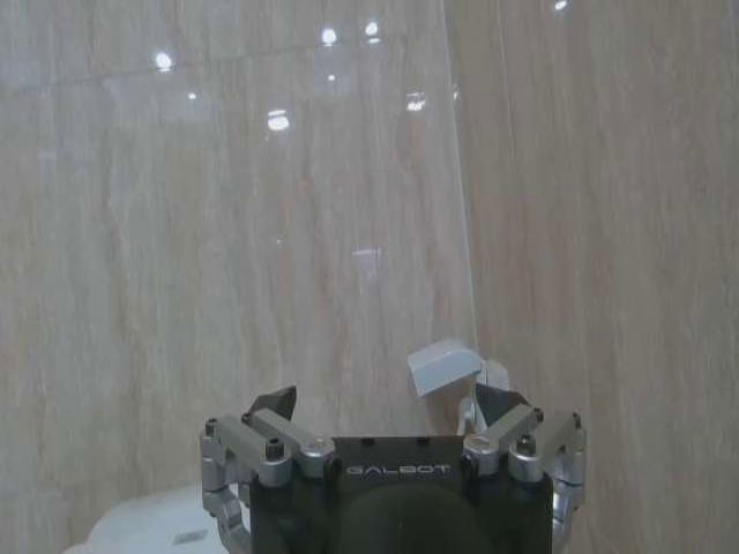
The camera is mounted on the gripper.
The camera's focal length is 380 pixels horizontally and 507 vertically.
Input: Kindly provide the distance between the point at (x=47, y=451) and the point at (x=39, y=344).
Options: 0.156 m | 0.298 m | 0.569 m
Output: 0.156 m
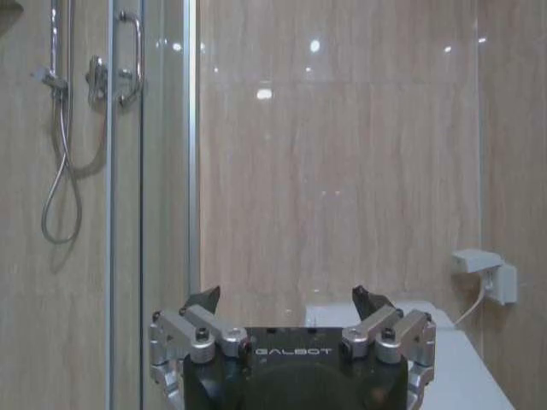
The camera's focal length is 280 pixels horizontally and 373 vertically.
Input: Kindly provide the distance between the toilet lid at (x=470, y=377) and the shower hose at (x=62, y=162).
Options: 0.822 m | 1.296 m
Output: 1.296 m
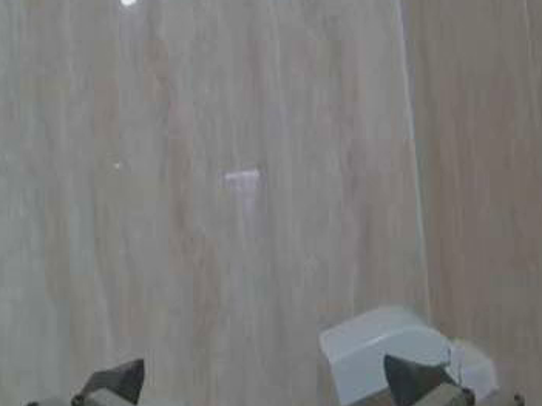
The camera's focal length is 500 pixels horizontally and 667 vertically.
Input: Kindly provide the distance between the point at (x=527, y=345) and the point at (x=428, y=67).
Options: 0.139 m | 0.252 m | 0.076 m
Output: 0.252 m
